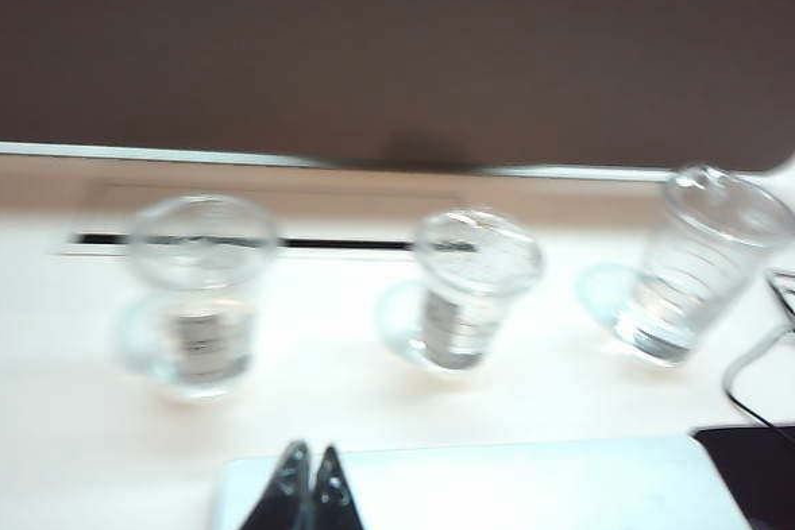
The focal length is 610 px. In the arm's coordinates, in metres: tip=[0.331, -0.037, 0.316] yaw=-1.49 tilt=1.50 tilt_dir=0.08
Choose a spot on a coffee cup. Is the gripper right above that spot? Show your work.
Coffee cup: at (471, 290)
Where the gripper would land: below the picture
Gap right in the picture ≈ 0.086 m
Gap up in the picture ≈ 0.261 m
Picture right, in the arm's axes = (cos(yaw), sin(yaw)) = (cos(-1.49), sin(-1.49)) = (0.081, -0.997)
Picture up, in the arm's axes = (-sin(yaw), cos(yaw)) = (0.997, 0.081)
Move = gap right · picture right + gap up · picture up = 0.086 · (0.081, -0.997) + 0.261 · (0.997, 0.081) = (0.267, -0.065) m
Target = tip + move = (0.331, -0.037) + (0.267, -0.065) = (0.598, -0.102) m
Length of the move = √(0.267² + (-0.065)²) = 0.275 m
Lined up (within 0.02 m)? 0.275 ≥ 0.02, so no
